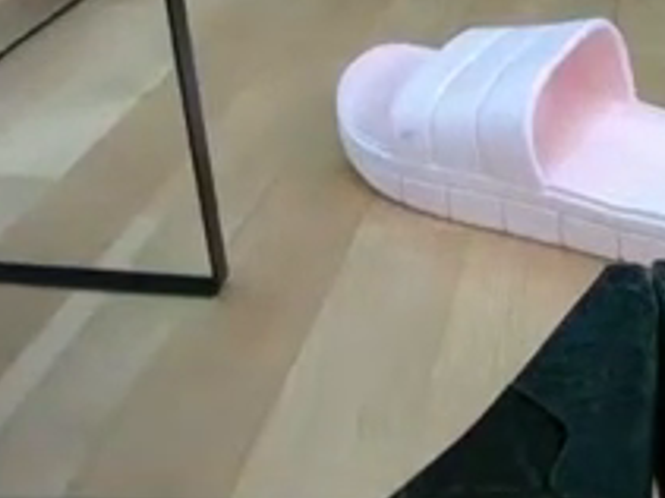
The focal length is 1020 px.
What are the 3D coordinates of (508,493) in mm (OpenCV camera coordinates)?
(10, 14, 61)

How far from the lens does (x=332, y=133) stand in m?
0.49

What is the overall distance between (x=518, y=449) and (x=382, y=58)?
0.42 meters

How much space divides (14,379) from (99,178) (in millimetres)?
129

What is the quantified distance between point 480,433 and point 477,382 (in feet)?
0.91

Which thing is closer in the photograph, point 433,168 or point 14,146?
point 433,168

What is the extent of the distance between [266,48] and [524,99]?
0.23 m

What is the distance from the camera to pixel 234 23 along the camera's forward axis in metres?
0.61

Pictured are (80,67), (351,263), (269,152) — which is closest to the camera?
(351,263)

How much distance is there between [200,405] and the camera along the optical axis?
0.35m

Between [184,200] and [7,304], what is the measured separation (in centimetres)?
8.4

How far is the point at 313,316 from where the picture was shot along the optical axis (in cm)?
37.8

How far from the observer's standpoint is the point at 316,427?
0.33m

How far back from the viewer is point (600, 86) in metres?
0.42

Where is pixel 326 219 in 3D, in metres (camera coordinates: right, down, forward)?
(-0.001, -0.013, 0.432)

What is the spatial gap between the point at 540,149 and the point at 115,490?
189mm

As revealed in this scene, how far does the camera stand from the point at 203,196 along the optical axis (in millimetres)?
370

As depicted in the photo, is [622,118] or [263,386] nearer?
[263,386]

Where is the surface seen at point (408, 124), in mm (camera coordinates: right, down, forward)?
(32, -51, 421)

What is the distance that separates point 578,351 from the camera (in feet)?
0.26

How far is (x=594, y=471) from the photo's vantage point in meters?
0.06

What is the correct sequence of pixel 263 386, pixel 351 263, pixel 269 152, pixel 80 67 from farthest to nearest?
pixel 80 67 → pixel 269 152 → pixel 351 263 → pixel 263 386
